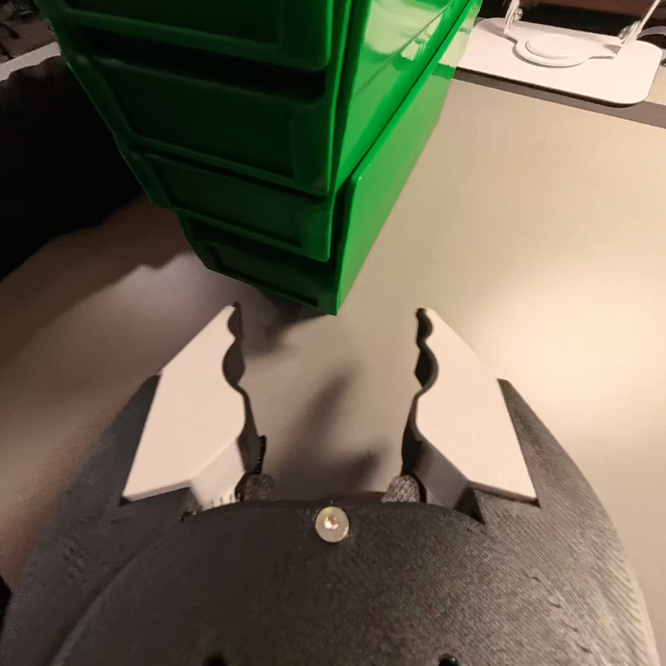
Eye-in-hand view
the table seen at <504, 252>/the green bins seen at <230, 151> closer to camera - the green bins
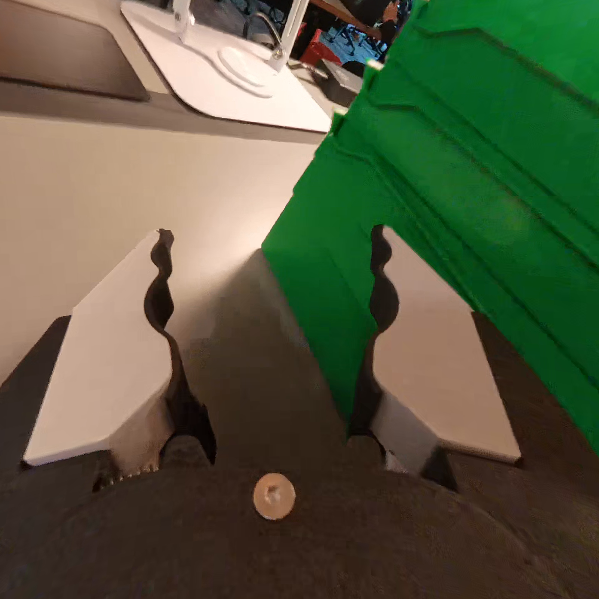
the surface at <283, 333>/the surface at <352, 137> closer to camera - the surface at <352, 137>
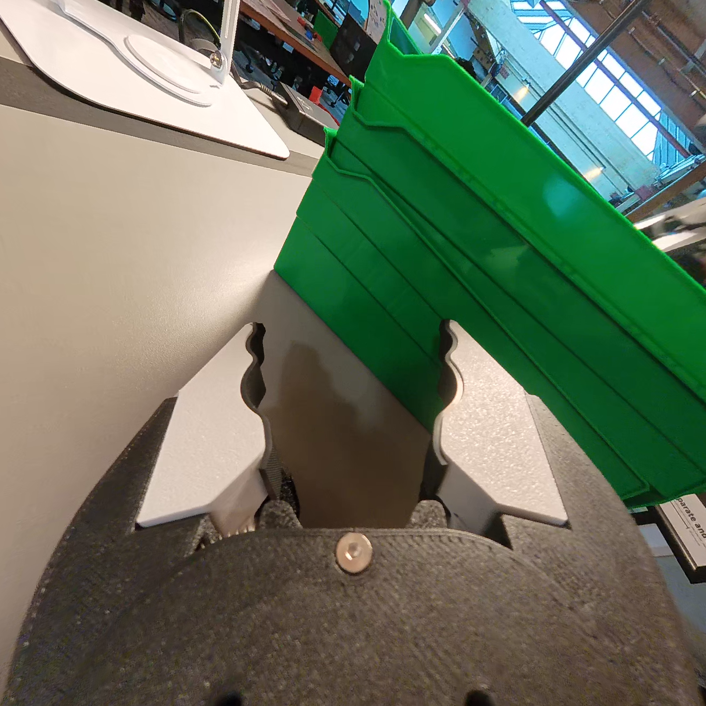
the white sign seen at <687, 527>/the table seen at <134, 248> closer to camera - the table
